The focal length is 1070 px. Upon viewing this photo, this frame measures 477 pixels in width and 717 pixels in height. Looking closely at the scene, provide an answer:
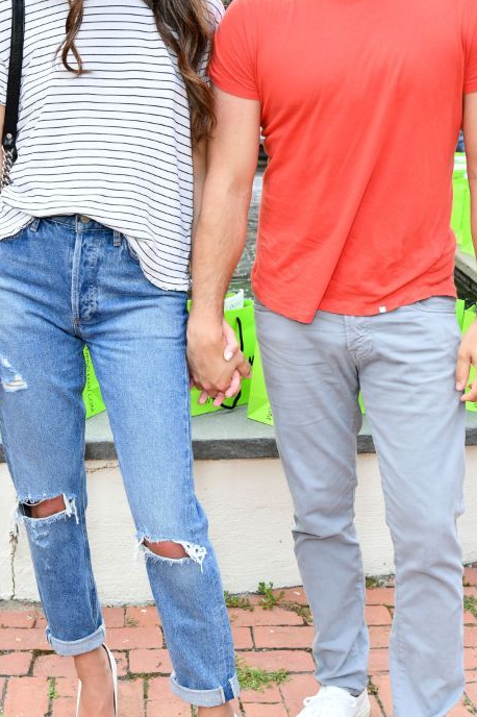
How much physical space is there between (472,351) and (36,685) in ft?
4.77

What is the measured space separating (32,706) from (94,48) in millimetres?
1643

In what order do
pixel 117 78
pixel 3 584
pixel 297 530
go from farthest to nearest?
1. pixel 3 584
2. pixel 297 530
3. pixel 117 78

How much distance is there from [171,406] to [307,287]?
39cm

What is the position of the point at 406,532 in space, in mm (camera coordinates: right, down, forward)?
(351, 361, 2263)

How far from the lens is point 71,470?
2309 mm

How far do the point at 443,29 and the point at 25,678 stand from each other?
6.34 ft

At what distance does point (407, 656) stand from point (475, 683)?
1.99 feet

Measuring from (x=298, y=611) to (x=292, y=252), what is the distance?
1.31 m

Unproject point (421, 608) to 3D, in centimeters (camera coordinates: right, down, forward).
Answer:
(39, 52, 230)

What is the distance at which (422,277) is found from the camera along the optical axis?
2254 millimetres

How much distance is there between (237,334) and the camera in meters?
3.39

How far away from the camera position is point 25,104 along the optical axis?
217 cm

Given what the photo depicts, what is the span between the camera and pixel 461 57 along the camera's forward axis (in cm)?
212

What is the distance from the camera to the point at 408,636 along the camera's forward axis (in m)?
2.32

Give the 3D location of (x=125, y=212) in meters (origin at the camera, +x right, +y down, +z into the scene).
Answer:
(-0.22, -0.29, 2.11)

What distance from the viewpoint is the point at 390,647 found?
7.83 feet

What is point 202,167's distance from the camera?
7.54ft

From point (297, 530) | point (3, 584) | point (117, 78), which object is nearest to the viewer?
point (117, 78)

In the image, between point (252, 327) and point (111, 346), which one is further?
point (252, 327)

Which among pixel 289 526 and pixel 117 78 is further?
pixel 289 526

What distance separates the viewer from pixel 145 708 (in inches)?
109
